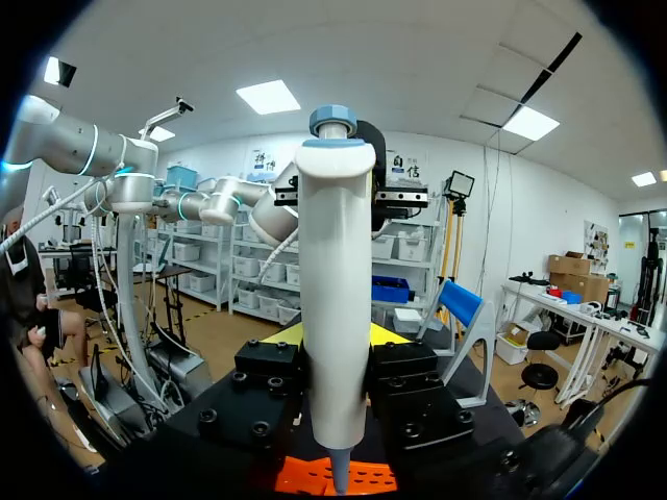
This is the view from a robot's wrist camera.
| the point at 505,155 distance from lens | 2.331 m |
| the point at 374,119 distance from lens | 2.418 m |
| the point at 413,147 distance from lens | 2.598 m |
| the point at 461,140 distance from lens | 2.444 m |
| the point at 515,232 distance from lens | 2.320 m |
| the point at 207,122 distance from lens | 2.494 m |
